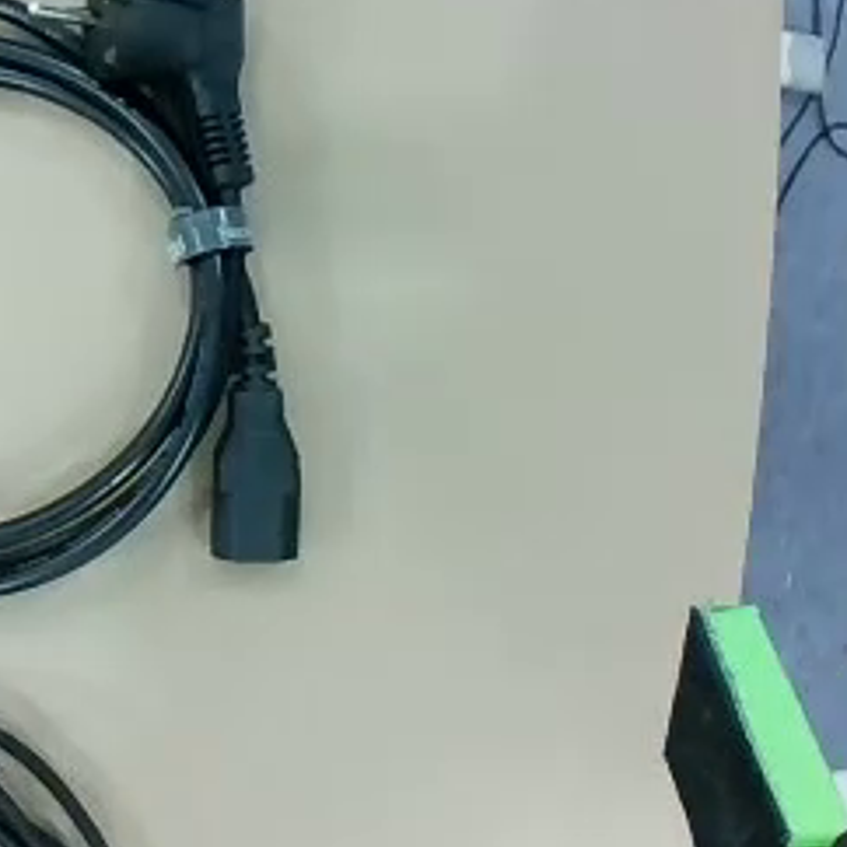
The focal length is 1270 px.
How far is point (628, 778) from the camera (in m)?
0.338
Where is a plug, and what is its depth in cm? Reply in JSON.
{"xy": [257, 460], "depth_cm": 31.7}
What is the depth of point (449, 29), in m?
0.343
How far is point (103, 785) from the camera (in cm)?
32.3
